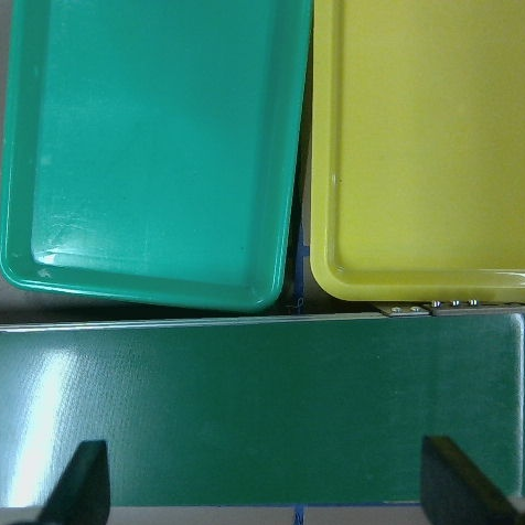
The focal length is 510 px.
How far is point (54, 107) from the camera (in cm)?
46.0
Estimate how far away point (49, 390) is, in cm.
41.3
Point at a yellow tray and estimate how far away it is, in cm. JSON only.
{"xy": [442, 157], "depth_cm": 45.0}
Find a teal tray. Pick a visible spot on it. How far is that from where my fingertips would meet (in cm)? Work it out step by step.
Where the fingertips would meet: at (260, 449), depth ≈ 16.0 cm
Teal tray: at (156, 110), depth ≈ 45.7 cm
Ahead = object depth − fingertip depth = 45.7 − 16.0 = 29.7 cm
Right of the fingertips ≈ -7.1 cm
Down from the fingertips ≈ -19.5 cm
Total distance = √(ahead² + right² + down²) = √(29.7² + (-7.1)² + (-19.5)²) = 36.2 cm
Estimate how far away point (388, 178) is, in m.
0.453
